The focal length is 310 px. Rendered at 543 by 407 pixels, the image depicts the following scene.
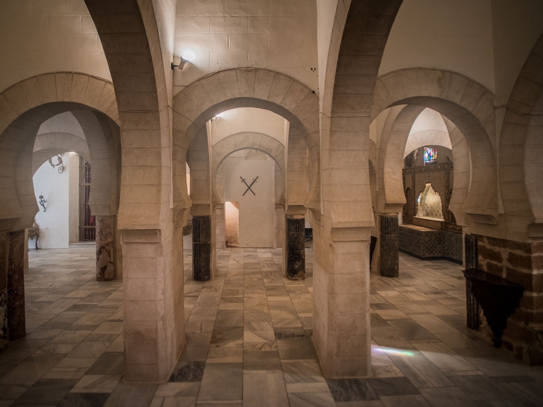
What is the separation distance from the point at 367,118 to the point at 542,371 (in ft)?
12.9

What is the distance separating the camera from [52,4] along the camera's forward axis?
4.41 m

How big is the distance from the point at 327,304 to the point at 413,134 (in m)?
8.20

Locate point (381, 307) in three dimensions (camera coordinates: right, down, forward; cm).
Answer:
(221, 211, 656)

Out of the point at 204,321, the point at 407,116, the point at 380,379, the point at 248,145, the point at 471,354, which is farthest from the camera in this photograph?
the point at 248,145

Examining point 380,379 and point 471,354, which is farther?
point 471,354

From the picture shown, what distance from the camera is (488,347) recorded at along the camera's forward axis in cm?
492

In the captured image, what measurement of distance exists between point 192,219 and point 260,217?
20.1 feet

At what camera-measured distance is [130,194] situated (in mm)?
3738

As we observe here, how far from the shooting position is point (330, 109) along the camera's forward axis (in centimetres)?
393

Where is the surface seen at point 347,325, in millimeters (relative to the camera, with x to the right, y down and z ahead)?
(937, 1526, 4009)

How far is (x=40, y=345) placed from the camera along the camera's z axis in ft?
15.2

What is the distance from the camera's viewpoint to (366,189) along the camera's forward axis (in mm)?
4072

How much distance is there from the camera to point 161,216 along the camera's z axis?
3731 millimetres

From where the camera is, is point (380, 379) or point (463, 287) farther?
point (463, 287)

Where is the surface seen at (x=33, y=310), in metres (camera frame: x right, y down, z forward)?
(-4.83, 2.18, 6.01)

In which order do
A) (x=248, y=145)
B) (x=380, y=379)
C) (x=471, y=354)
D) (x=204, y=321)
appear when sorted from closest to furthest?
1. (x=380, y=379)
2. (x=471, y=354)
3. (x=204, y=321)
4. (x=248, y=145)

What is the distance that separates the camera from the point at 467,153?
5926 mm

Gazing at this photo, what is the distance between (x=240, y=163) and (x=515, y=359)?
38.4 ft

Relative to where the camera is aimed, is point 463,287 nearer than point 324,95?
No

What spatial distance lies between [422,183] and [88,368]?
43.0 feet

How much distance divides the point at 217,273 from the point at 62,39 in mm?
6940

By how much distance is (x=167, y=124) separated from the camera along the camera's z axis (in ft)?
13.2
